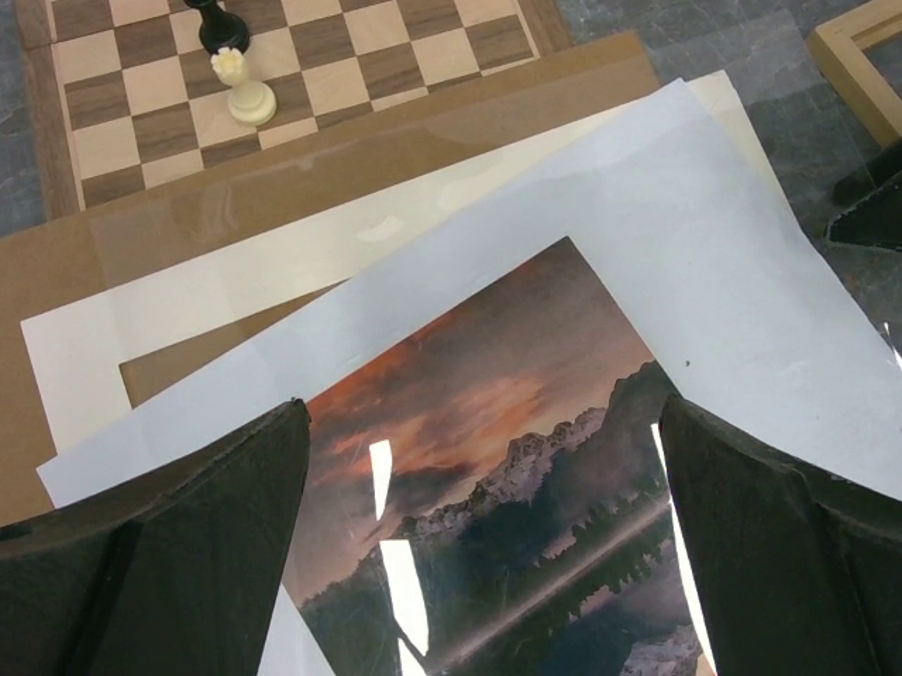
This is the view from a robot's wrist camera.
the brown backing board at <13, 278> horizontal offset from tool tip ... Left 23.2 cm.
